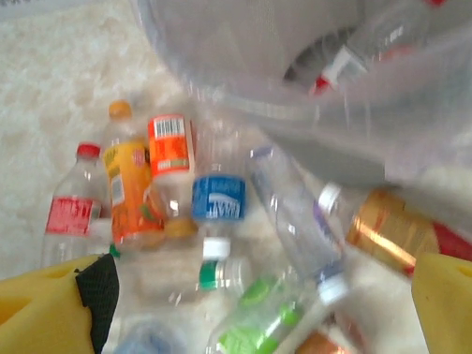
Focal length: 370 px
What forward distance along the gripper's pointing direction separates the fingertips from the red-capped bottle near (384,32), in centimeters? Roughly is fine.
32 centimeters
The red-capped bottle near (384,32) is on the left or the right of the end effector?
right
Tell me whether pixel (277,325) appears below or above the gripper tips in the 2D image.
below
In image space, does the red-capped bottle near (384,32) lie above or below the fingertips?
above
